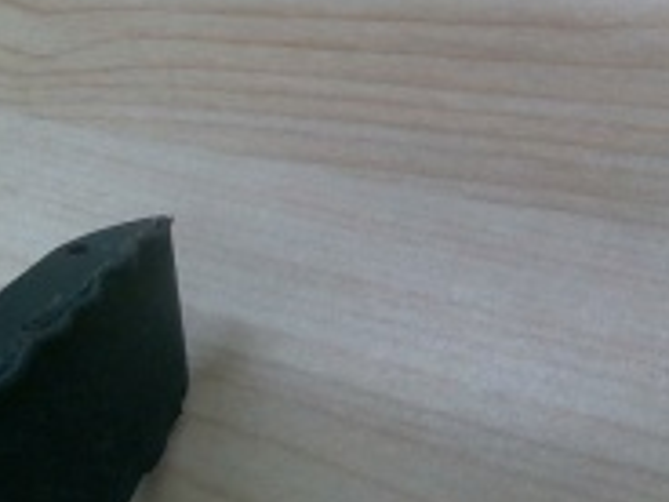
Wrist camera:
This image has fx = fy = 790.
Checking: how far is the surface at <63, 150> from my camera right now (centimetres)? It's 12.1 cm away.
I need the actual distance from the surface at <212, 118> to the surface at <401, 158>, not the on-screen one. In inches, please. I get 1.1 in.
